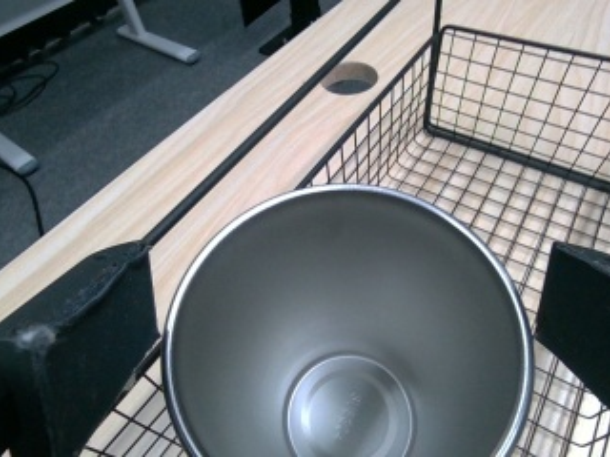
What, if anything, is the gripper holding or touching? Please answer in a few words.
A round grey metal container
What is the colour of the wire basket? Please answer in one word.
Black
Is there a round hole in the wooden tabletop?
Yes, there is a round hole in the wooden tabletop.
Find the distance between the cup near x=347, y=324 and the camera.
~0.135 m
